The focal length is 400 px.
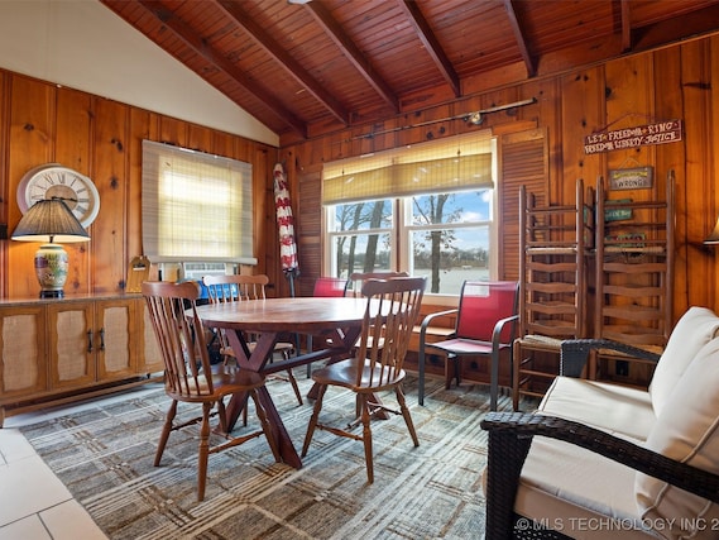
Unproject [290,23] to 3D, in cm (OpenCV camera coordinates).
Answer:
(-58, -204, 330)

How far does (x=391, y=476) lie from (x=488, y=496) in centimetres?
98

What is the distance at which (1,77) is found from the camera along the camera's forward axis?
283cm

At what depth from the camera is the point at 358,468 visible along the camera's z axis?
2017 millimetres

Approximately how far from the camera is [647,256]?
2858 millimetres

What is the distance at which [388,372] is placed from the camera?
211cm

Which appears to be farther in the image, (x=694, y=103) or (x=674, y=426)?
(x=694, y=103)

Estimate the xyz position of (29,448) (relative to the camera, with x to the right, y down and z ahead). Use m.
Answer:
(-1.86, 1.01, 2.19)

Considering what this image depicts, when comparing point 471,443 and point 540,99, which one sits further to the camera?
point 540,99

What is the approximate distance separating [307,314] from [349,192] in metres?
2.37

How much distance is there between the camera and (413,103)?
386 cm

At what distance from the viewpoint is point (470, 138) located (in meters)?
3.55

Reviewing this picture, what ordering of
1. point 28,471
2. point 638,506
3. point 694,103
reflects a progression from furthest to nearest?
point 694,103
point 28,471
point 638,506

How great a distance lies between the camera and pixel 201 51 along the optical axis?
361 centimetres

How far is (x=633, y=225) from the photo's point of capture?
286 centimetres

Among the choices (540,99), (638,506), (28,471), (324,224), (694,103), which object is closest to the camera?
(638,506)

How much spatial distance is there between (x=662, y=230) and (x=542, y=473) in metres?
2.50

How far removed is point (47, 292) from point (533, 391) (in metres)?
3.67

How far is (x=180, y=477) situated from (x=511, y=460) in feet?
5.28

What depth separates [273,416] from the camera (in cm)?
211

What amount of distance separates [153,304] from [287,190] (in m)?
3.06

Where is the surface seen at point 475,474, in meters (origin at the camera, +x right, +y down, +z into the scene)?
(0.56, 0.99, 1.97)

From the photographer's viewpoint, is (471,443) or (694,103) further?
(694,103)
